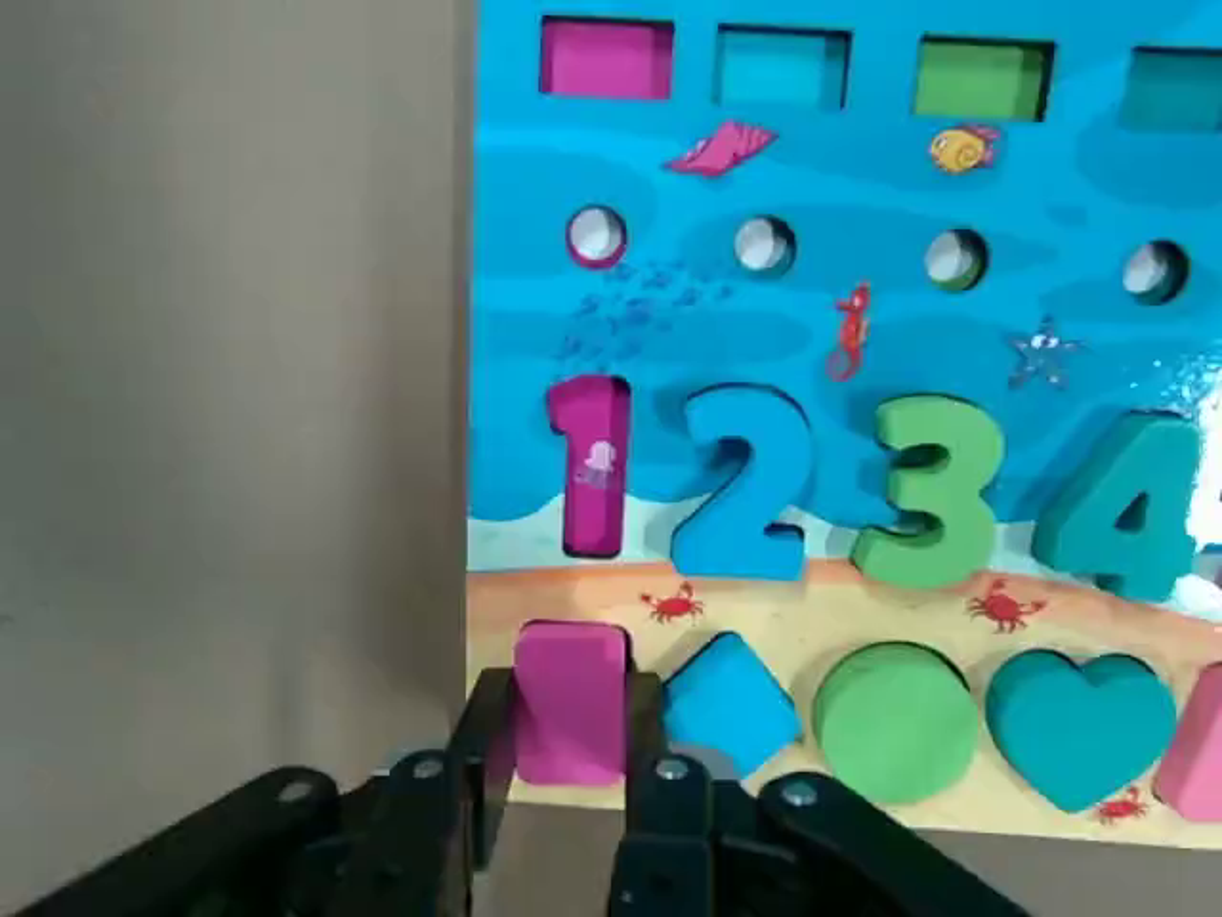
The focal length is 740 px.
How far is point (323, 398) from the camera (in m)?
0.166
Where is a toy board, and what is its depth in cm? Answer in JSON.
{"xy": [846, 310], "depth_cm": 15.6}
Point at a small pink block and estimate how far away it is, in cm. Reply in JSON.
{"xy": [569, 663], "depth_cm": 15.3}
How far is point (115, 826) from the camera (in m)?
0.186
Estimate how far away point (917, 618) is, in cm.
16.8
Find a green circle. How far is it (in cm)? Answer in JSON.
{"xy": [892, 715], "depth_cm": 16.7}
